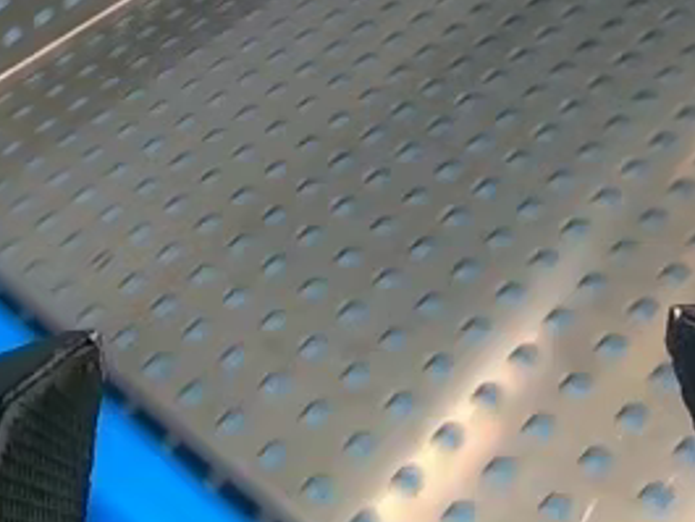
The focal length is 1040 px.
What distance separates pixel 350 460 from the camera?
245 millimetres

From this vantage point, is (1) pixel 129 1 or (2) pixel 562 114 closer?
(2) pixel 562 114

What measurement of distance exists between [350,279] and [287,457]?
57 mm

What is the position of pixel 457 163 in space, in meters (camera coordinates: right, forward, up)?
(0.033, 0.311, 0.029)

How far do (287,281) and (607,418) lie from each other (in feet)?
0.31

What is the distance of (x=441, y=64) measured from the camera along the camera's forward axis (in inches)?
13.63

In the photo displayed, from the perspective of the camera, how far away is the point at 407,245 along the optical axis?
0.952 ft

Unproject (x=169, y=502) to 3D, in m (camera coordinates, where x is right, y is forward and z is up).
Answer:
(-0.031, 0.180, -0.042)

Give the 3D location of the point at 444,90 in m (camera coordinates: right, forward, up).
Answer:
(0.031, 0.336, 0.055)

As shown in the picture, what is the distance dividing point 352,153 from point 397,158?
0.01 meters

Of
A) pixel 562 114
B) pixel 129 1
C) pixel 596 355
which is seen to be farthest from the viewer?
pixel 129 1

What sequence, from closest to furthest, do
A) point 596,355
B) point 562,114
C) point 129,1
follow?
point 596,355 → point 562,114 → point 129,1

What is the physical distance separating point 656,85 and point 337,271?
4.75 inches

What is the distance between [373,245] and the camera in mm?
292

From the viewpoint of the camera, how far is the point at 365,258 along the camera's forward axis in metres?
0.29

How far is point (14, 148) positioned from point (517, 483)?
0.690 feet

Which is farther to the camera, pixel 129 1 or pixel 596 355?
pixel 129 1

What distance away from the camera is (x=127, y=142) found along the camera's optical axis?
341 mm

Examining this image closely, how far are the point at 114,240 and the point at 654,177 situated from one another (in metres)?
0.16

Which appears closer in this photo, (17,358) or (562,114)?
(17,358)

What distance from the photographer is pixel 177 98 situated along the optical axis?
0.35 m

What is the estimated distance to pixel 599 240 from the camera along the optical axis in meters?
0.28

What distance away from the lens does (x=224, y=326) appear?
280 mm
